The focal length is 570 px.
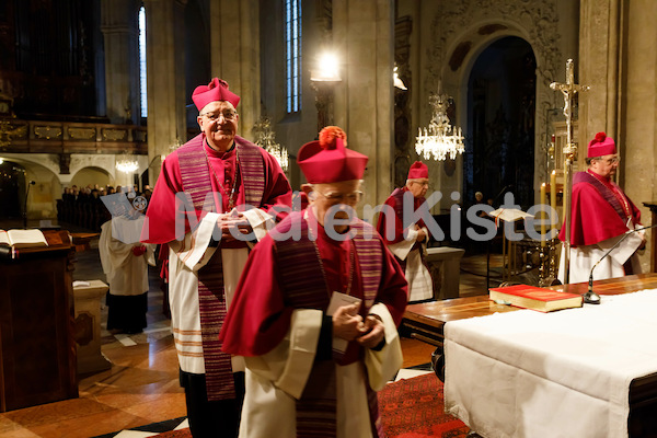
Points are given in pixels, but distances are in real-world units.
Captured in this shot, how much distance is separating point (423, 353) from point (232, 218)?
120 inches

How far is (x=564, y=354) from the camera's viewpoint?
215cm

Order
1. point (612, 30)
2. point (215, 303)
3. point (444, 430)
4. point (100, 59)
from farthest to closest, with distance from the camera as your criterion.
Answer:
point (100, 59) > point (612, 30) > point (444, 430) > point (215, 303)

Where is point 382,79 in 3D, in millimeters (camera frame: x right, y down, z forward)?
(682, -1756, 7133)

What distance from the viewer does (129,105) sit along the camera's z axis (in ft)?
80.7

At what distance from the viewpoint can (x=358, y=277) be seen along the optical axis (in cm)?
209

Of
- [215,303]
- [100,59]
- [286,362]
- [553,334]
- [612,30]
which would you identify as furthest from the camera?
[100,59]

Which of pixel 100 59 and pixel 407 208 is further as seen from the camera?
pixel 100 59

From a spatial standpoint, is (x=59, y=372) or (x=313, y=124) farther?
(x=313, y=124)

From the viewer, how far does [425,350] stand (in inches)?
211

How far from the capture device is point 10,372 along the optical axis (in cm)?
396

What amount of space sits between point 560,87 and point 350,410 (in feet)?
11.1

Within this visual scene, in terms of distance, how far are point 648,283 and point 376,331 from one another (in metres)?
2.37

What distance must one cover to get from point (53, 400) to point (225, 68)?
896 centimetres

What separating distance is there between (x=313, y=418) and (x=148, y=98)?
16.9m

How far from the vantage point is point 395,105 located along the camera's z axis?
16156 millimetres

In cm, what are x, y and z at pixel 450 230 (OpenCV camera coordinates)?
(294, 28, 1365)

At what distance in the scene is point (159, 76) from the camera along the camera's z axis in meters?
17.3

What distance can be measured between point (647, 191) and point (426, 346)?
3.55 metres

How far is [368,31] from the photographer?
7.09 m

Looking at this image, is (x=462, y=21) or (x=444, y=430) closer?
(x=444, y=430)

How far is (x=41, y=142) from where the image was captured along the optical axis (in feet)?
70.2

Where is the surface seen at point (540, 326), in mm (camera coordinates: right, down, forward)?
(940, 478, 2516)
